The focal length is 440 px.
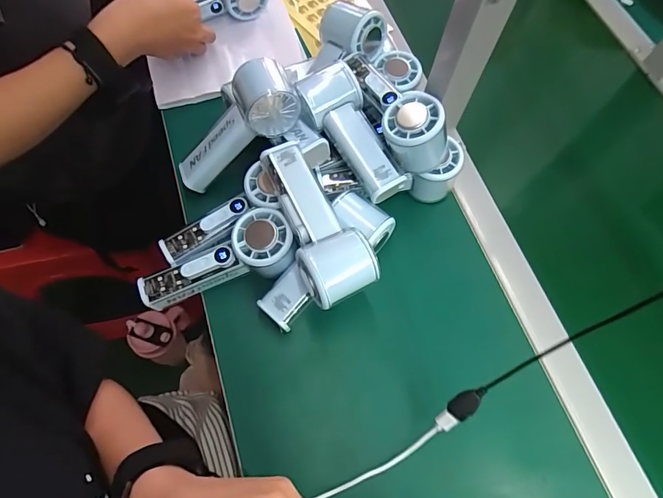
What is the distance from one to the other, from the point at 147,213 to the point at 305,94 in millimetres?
368

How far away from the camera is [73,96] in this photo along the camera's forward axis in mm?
435

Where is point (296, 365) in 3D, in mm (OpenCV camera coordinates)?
(-34, 113, 430)

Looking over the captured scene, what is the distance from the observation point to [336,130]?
1.450 ft

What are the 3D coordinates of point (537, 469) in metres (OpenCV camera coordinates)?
(0.185, 0.197, 0.399)

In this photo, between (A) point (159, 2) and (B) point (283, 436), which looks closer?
(B) point (283, 436)

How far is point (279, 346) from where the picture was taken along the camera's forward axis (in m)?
0.434

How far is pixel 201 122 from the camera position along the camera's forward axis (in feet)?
1.829

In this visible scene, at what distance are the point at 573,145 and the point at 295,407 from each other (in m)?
0.662

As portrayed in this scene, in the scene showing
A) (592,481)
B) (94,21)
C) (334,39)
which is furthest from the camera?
(334,39)

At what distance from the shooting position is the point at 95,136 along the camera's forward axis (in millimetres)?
565

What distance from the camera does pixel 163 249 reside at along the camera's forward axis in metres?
0.426

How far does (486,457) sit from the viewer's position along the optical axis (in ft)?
1.353

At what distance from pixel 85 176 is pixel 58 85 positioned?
0.694 ft

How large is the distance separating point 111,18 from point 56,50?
0.067m

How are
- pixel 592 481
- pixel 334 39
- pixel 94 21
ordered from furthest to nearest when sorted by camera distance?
pixel 334 39
pixel 94 21
pixel 592 481

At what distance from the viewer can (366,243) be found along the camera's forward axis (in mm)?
385

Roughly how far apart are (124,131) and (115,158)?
50mm

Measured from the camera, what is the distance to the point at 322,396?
421mm

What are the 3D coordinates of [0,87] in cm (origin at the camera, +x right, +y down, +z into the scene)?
(-30.7, -14.9, 40.1)

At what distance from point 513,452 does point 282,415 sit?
216mm

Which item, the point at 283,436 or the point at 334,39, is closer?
the point at 283,436
